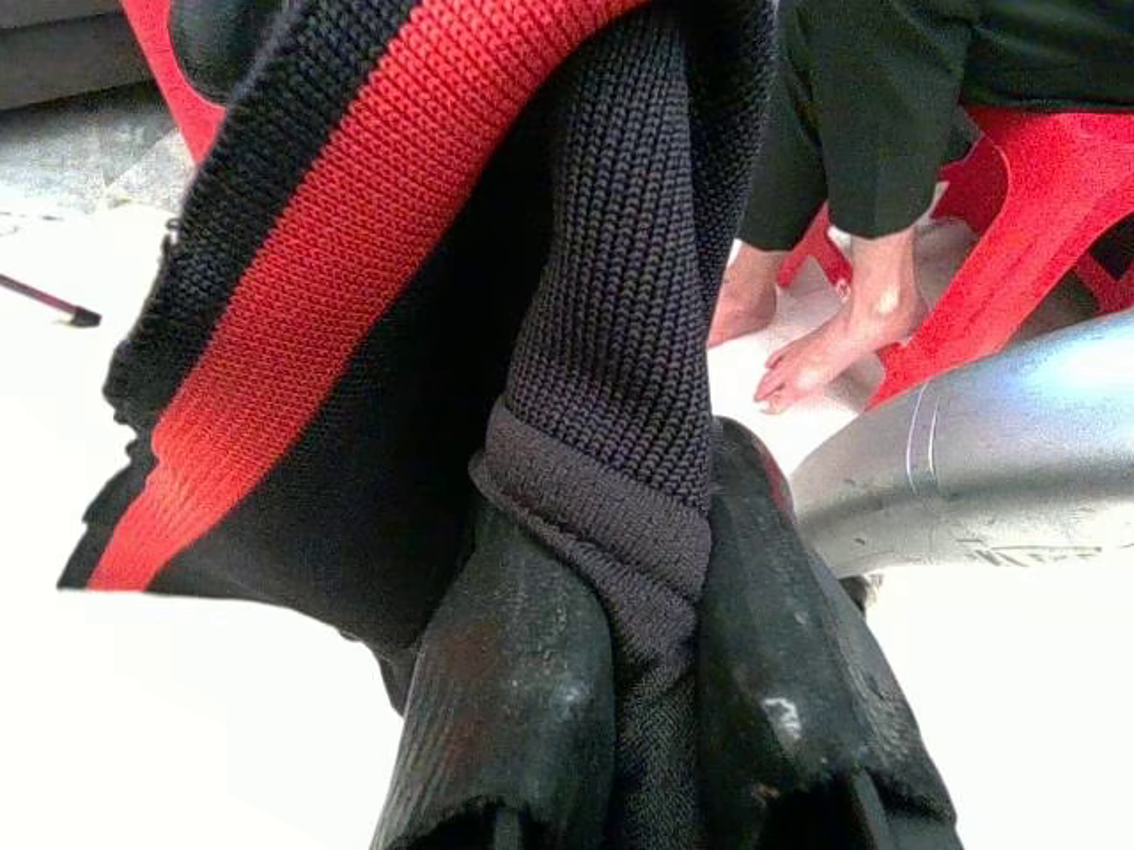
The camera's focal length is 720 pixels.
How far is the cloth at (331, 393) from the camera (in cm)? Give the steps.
Actual size ≈ 5.6 cm
Edges: (110, 374), (711, 426)
Size in the image = √((711 - 110)² + (426 - 374)²) = 603 px
Distance from the camera = focal length × actual size / size in the image = 720 × 5.6 / 603 = 6.7 cm
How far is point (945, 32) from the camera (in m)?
0.551
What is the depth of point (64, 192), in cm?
103.5
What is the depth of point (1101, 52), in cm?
54.1
